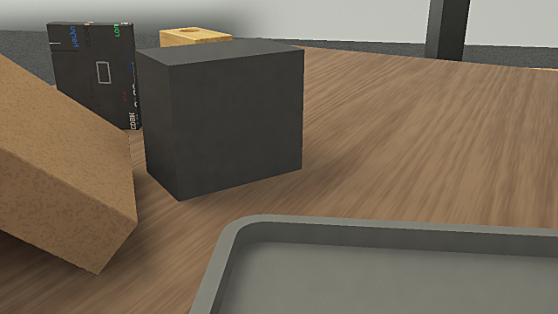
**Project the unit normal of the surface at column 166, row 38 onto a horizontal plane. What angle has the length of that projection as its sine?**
90 degrees.

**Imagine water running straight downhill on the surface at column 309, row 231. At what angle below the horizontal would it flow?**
90 degrees.

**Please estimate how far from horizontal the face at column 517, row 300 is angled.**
0 degrees.

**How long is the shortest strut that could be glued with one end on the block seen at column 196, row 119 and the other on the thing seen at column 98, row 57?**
7 cm.

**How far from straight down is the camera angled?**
68 degrees.

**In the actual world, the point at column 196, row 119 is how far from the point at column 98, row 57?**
12 cm.

